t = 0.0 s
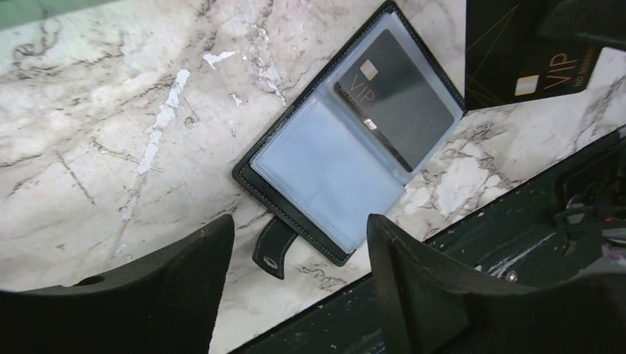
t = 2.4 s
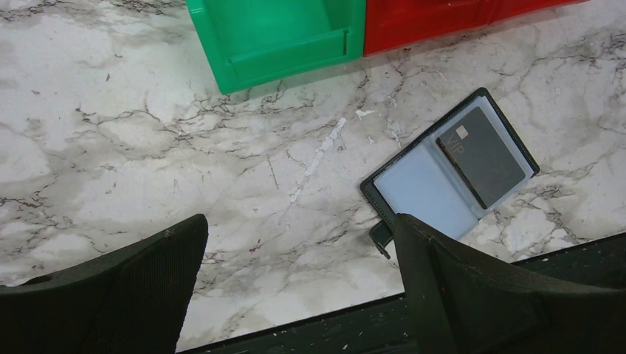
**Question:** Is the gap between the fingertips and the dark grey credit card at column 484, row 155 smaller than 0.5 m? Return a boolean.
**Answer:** true

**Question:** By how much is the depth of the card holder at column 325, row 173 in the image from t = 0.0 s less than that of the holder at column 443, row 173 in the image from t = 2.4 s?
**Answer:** 0.090 m

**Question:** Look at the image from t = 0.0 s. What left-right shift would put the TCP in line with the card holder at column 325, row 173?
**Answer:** right 0.014 m

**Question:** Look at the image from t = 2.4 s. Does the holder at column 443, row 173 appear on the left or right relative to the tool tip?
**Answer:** right

